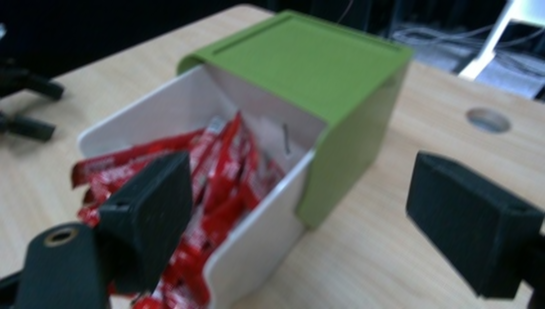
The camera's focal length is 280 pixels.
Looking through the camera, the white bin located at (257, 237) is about 15.9 cm away.
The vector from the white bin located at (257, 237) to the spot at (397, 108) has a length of 30.0 cm.
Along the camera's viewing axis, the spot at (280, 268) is 23.4 cm out.
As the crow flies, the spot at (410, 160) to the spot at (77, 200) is 36.0 cm.
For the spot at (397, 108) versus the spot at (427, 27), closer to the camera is the spot at (397, 108).
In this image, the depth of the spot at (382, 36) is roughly 169.1 cm.
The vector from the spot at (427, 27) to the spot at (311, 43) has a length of 210.9 cm.
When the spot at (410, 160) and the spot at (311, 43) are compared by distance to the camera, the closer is the spot at (311, 43).
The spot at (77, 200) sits 28.9 cm from the camera.
